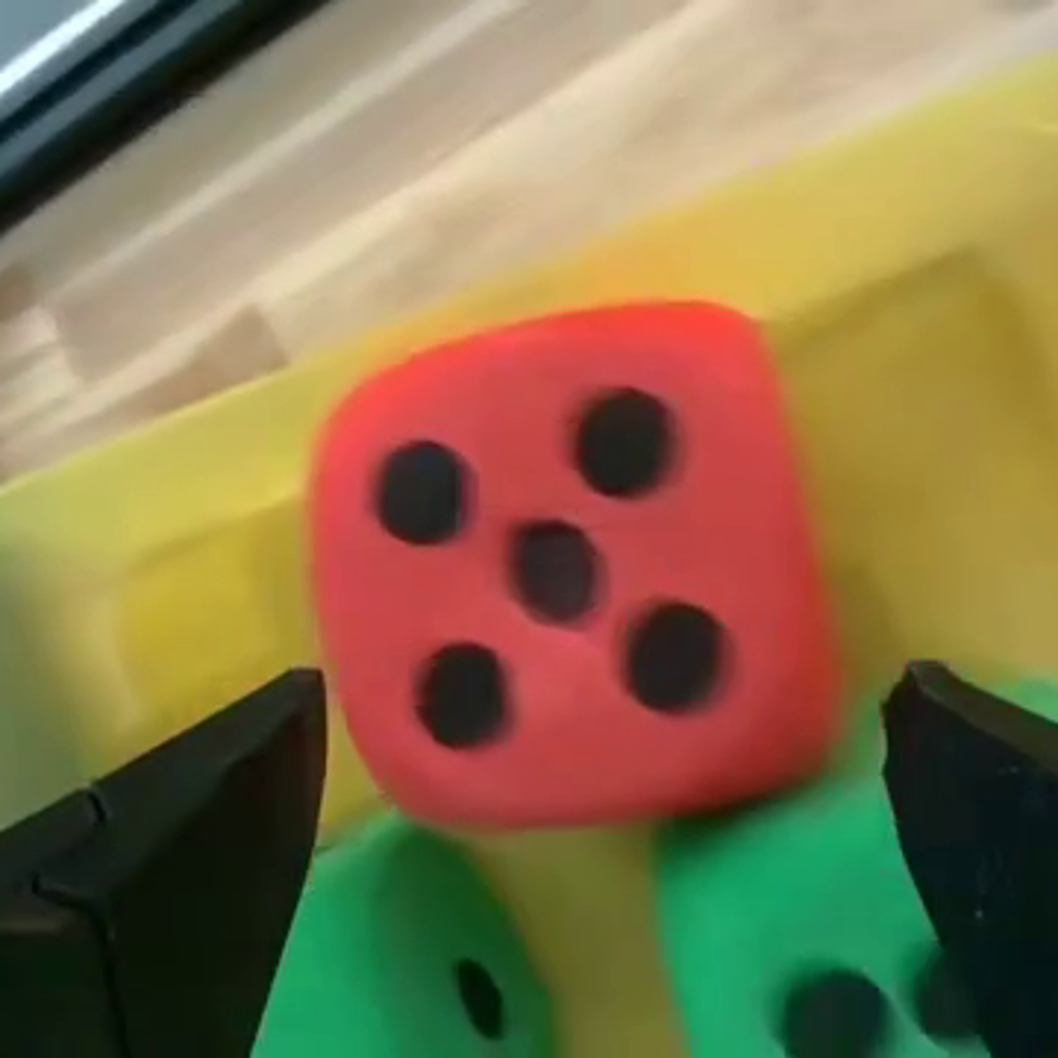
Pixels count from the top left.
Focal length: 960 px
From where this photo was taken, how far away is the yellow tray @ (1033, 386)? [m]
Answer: 0.204 metres.
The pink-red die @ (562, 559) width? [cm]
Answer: 8.0 centimetres.
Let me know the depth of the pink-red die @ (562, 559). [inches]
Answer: 5.9 inches.
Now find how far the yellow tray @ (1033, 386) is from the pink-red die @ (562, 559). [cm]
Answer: 12.3 centimetres.
